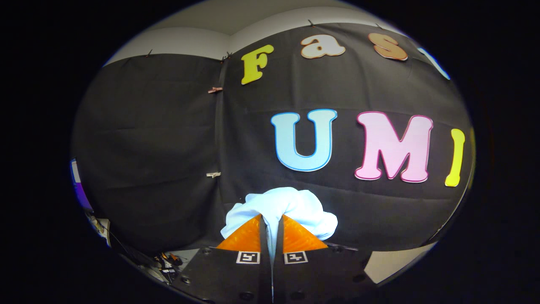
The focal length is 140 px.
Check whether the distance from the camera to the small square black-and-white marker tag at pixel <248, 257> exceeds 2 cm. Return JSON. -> {"value": true}
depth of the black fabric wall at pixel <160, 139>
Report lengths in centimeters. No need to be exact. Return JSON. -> {"value_cm": 65}
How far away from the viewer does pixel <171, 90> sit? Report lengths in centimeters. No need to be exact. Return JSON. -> {"value_cm": 66}
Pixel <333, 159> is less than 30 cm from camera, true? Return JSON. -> {"value": false}
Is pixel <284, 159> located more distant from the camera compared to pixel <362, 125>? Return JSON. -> {"value": true}
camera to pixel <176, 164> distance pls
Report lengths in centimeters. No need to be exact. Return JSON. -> {"value_cm": 73}
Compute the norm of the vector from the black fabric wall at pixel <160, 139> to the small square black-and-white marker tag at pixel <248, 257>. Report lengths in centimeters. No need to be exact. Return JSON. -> {"value_cm": 89}
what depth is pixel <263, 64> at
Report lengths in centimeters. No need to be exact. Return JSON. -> {"value_cm": 70}
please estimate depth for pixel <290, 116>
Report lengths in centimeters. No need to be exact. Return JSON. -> {"value_cm": 64}
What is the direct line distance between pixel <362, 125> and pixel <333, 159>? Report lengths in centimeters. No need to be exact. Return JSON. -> {"value_cm": 21}
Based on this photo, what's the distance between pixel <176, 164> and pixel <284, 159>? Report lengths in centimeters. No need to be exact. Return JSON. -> {"value_cm": 66}
